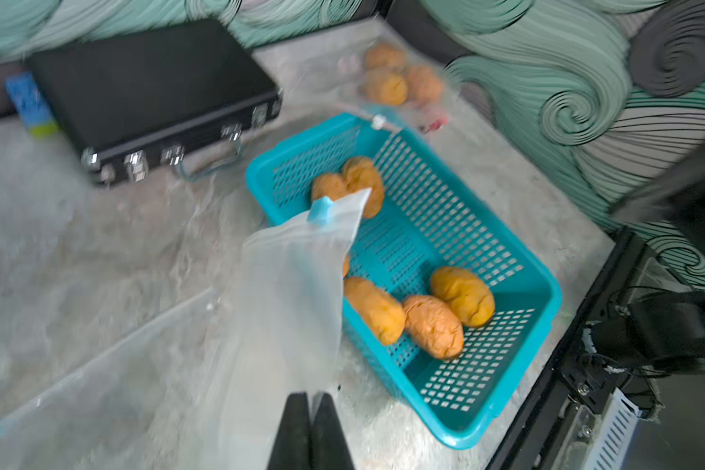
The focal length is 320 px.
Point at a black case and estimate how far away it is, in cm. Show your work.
Position in the image: (147, 94)
Edges: (61, 127), (247, 51)
Apparent size = √((247 - 61)² + (127 - 51)²) = 201 px
Actual size ≈ 29.6 cm
Distance = focal length · actual size / apparent size = 320 · 29.6 / 201 = 47.1 cm
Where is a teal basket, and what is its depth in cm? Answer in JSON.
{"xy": [434, 228], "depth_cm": 49.3}
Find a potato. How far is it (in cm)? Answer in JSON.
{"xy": [380, 310], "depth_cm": 38.2}
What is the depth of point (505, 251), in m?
0.43
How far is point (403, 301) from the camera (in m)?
0.43
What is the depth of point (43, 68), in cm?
43.3
